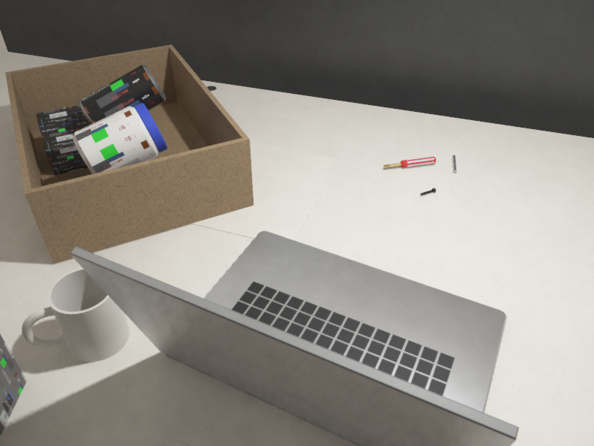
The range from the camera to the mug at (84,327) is 56 cm.
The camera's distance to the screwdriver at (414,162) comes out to 90 cm.
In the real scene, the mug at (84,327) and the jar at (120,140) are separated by 29 cm, point to point.
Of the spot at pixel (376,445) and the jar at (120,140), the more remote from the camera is the jar at (120,140).
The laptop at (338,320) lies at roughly 62 cm from the camera.
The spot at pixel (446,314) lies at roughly 63 cm from the camera.
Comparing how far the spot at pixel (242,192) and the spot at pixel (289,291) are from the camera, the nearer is the spot at pixel (289,291).
